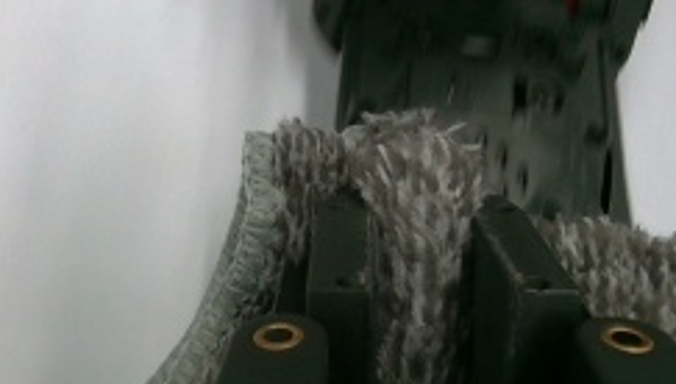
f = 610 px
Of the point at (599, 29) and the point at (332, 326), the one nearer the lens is the point at (332, 326).
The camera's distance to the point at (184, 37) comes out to 0.180 m.
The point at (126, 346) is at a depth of 0.150 m.
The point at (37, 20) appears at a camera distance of 0.180 m.
